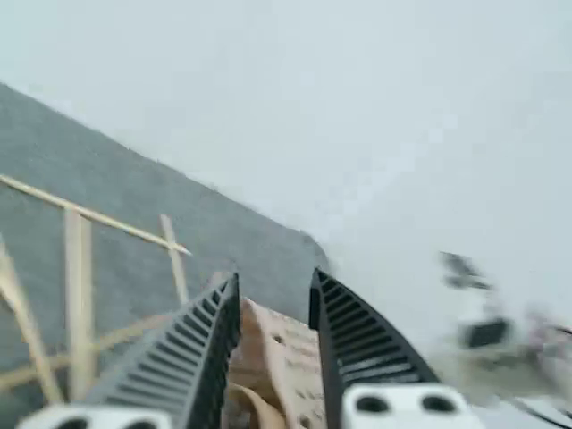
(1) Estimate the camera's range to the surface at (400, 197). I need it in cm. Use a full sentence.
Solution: The surface at (400, 197) has a depth from the camera of 76.2 centimeters.
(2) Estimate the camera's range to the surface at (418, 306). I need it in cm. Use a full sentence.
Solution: The surface at (418, 306) has a depth from the camera of 73.5 centimeters.
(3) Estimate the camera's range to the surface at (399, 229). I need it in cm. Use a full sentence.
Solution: The surface at (399, 229) has a depth from the camera of 76.0 centimeters.
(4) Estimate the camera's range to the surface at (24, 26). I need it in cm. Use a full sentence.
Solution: The surface at (24, 26) has a depth from the camera of 42.2 centimeters.
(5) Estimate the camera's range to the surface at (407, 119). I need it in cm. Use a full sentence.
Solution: The surface at (407, 119) has a depth from the camera of 64.2 centimeters.
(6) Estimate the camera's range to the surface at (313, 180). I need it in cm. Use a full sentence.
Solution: The surface at (313, 180) has a depth from the camera of 66.3 centimeters.
